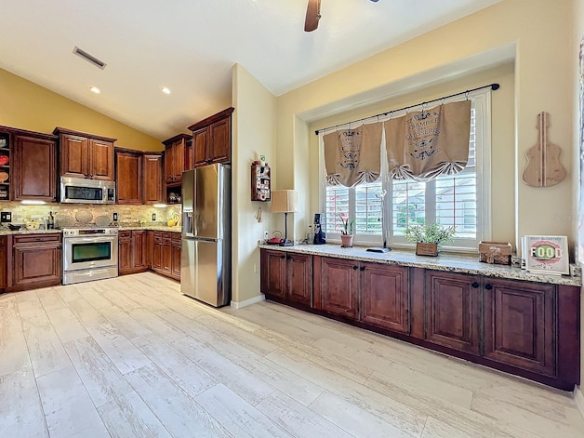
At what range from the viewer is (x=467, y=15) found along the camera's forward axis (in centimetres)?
250

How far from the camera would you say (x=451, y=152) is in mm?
2866

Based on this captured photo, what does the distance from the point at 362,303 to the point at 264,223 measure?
189 cm

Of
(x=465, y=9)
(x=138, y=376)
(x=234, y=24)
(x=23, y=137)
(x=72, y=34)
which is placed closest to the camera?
(x=138, y=376)

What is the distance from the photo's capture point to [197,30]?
122 inches

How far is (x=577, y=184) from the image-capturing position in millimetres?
1871

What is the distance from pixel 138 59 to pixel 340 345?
4.76m

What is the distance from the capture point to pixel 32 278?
438 centimetres

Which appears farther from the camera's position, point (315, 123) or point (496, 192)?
point (315, 123)

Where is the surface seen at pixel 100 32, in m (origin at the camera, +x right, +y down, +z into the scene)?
(-2.56, -2.51, 3.40)

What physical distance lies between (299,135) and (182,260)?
2771mm

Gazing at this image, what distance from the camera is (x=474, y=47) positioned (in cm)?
247

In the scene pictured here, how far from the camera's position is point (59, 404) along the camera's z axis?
1.72 metres

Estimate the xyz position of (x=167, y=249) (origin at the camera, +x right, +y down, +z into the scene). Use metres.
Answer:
(-2.56, 0.63, 5.26)

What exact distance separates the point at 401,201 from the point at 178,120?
15.7 ft

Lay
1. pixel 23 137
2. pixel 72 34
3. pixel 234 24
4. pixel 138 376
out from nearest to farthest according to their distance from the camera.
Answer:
1. pixel 138 376
2. pixel 234 24
3. pixel 72 34
4. pixel 23 137

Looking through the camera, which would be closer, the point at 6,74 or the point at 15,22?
the point at 15,22

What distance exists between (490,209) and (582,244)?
1.10 meters

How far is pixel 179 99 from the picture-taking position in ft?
15.3

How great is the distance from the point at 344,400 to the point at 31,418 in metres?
2.01

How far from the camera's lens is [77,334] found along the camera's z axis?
2756 millimetres

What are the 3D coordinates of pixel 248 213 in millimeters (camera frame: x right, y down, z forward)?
(-637, -81, 3750)

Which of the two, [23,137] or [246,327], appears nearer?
[246,327]
